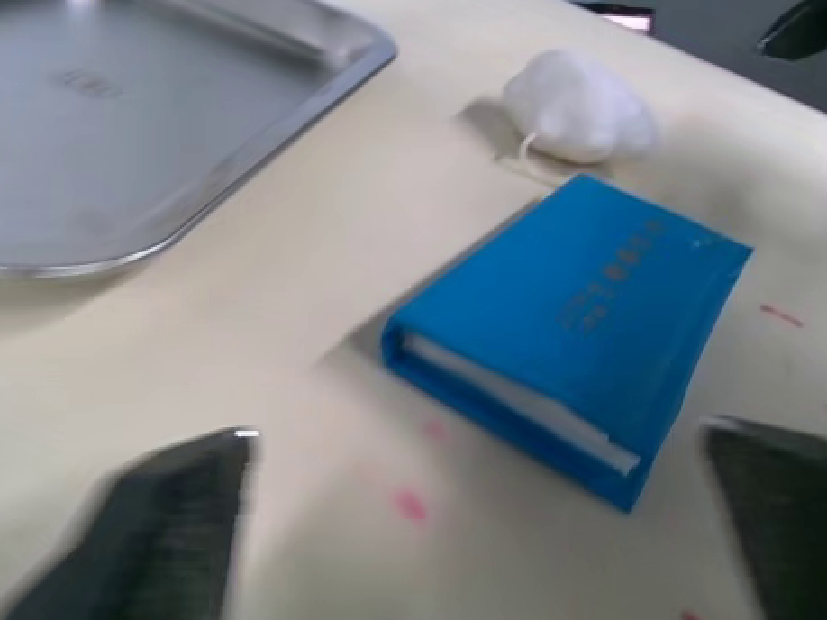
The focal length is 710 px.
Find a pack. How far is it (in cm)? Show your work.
Pixel: (575, 328)
Opposite edges: (454, 266), (689, 381)
Size in the image = √((689 - 454)² + (381 - 266)²) = 262 px
True size ≈ 8.3 cm
Depth = focal length × true size / size in the image = 710 × 8.3 / 262 = 22.5 cm
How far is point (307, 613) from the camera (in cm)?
15.6
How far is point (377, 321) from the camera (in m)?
0.24
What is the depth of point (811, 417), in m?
0.27
